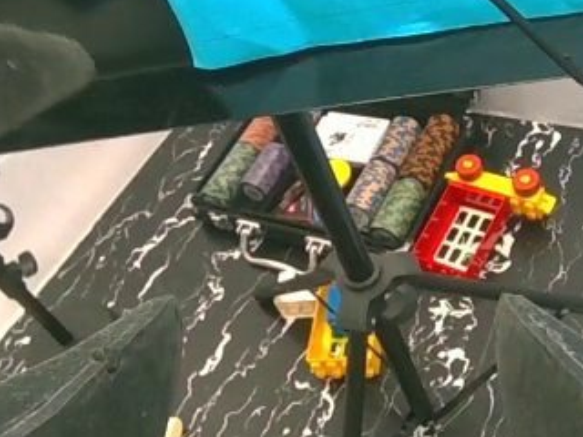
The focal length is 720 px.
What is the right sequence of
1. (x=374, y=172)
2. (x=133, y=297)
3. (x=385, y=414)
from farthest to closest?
(x=133, y=297) → (x=374, y=172) → (x=385, y=414)

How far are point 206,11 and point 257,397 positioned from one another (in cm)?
51.4

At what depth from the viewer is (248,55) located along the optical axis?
0.888 ft

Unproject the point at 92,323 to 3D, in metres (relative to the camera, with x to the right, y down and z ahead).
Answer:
(-0.230, 0.122, 0.847)

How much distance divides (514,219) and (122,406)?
2.228 ft

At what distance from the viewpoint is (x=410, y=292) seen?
1.507 ft

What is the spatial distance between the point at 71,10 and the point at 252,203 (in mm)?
576

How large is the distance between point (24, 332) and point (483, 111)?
24.21 inches

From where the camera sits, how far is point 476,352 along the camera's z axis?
66.0 cm

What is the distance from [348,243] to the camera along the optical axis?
16.91 inches

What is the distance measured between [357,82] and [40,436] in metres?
0.193

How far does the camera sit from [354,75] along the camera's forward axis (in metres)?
0.257

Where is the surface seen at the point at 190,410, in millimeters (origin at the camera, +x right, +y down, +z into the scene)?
(-101, 193, 726)

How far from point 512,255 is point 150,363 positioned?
0.636 m

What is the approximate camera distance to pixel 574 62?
0.222 meters

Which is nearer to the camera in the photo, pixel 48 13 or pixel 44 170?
pixel 48 13

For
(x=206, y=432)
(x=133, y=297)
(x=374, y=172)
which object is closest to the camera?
(x=206, y=432)

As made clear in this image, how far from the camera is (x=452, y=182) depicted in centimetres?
74.9

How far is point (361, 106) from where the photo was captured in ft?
2.917

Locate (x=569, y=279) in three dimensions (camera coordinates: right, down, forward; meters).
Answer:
(0.269, 0.059, 0.674)

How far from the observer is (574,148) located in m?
0.778

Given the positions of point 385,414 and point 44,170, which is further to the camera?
point 44,170

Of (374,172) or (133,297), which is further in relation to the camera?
(133,297)
